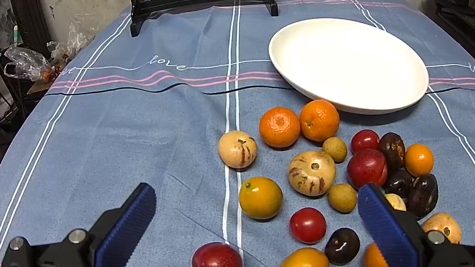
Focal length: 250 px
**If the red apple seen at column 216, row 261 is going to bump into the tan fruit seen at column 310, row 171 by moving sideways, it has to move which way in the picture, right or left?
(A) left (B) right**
(B) right

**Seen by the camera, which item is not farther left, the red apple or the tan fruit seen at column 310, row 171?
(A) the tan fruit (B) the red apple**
(A) the tan fruit

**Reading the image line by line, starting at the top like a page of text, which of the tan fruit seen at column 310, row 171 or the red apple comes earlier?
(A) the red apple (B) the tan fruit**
(B) the tan fruit

